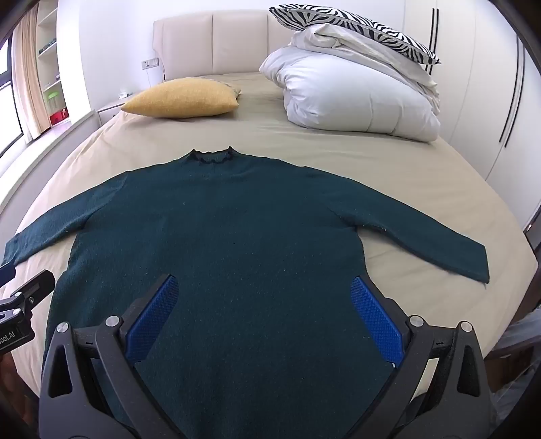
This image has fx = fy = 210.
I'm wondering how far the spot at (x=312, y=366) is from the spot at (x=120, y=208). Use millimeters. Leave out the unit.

409

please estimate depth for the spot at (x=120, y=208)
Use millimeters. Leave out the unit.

333

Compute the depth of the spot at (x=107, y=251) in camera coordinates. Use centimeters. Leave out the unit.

26.5

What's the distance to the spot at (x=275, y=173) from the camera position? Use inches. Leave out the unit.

16.6

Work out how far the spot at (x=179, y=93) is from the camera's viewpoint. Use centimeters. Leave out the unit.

61.7

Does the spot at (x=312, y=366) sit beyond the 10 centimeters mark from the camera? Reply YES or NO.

YES

